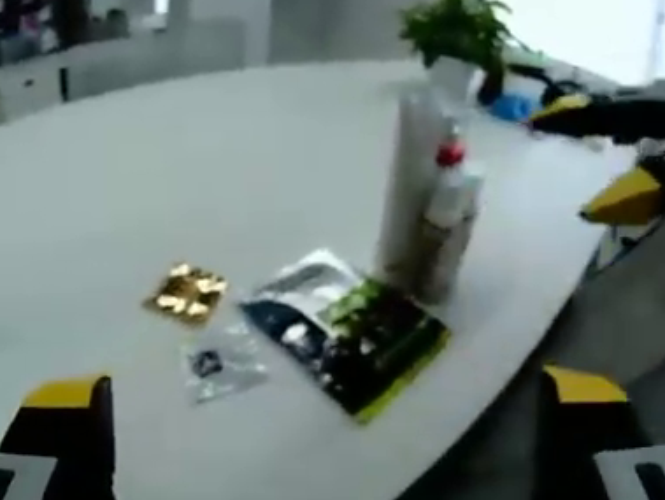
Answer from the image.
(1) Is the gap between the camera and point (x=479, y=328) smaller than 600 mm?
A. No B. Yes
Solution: B. Yes
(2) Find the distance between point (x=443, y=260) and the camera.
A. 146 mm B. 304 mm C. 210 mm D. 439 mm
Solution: B. 304 mm
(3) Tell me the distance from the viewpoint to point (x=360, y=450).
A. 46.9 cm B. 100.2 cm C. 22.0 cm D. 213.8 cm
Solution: C. 22.0 cm
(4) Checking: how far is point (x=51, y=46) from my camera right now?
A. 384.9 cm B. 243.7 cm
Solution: B. 243.7 cm
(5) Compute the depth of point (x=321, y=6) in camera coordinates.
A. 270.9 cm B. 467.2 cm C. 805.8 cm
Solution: A. 270.9 cm
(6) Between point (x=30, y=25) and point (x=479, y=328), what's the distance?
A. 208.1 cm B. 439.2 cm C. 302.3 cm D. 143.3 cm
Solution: B. 439.2 cm
